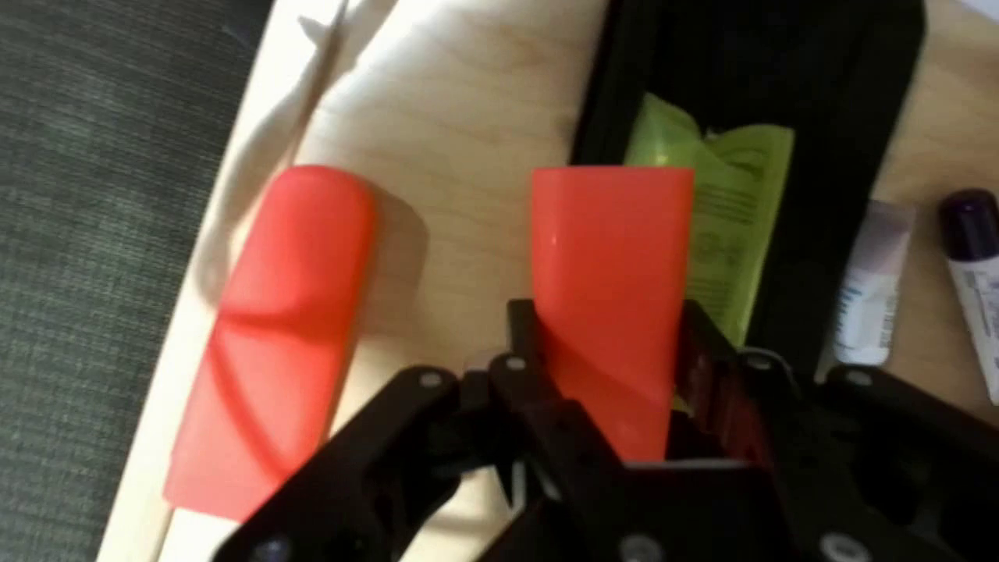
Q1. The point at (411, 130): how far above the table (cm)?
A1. Its height is 0 centimetres.

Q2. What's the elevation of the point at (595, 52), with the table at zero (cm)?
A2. It's 0 centimetres up.

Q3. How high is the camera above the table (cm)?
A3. It's 19 centimetres up.

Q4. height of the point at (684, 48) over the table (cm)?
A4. It's 2 centimetres up.

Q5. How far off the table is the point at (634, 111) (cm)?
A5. Its height is 2 centimetres.

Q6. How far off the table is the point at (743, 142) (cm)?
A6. It's 2 centimetres up.

